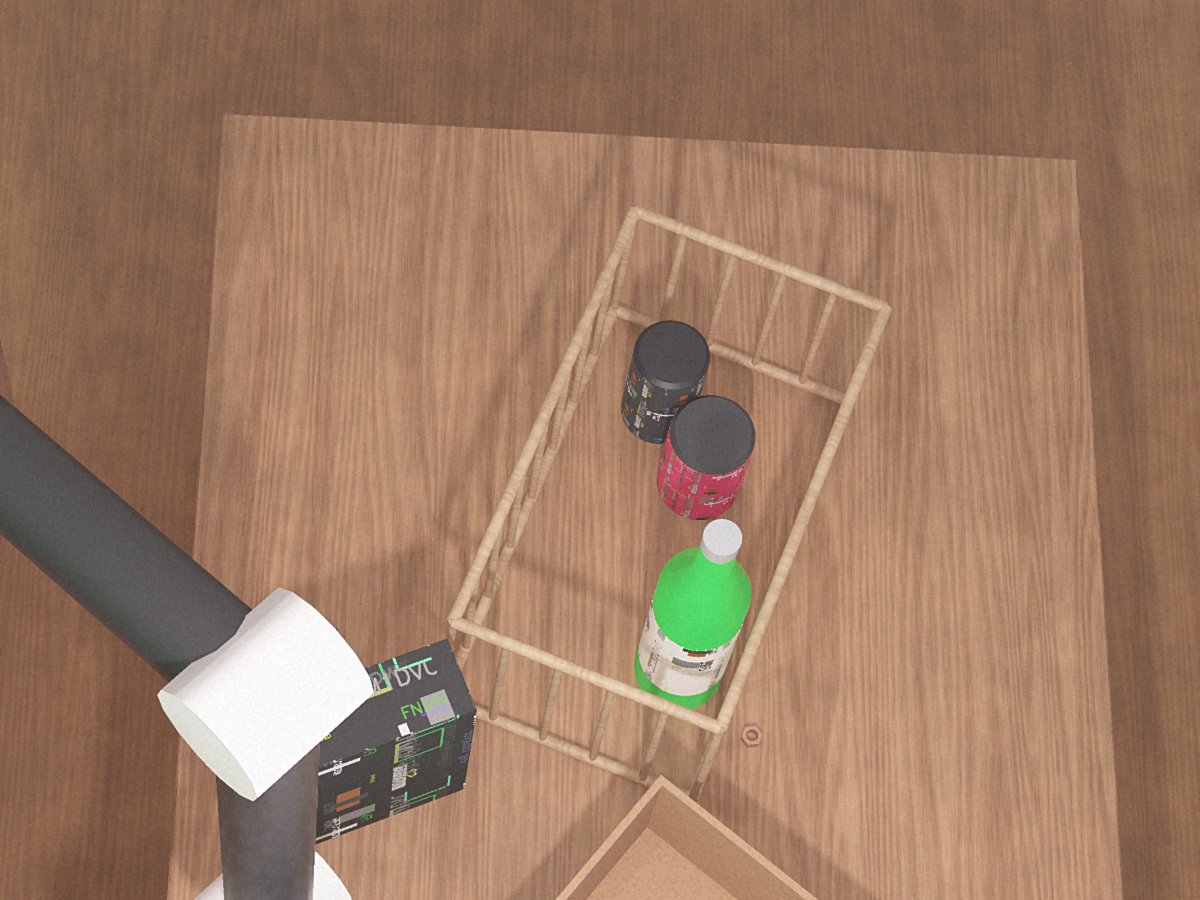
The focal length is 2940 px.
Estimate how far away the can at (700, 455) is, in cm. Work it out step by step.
Actual size ≈ 7.1 cm
Edge pixels: (665, 444), (745, 470)
Size in the image = √((745 - 665)² + (470 - 444)²) = 84 px
Depth = focal length · actual size / size in the image = 2940 · 7.1 / 84 = 248.5 cm
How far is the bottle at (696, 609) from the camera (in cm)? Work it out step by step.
Actual size ≈ 7.4 cm
Edge pixels: (654, 593), (741, 626)
Size in the image = √((741 - 654)² + (626 - 593)²) = 93 px
Depth = focal length · actual size / size in the image = 2940 · 7.4 / 93 = 233.9 cm
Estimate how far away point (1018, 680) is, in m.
2.552
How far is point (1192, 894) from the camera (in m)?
3.211
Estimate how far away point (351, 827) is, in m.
2.433
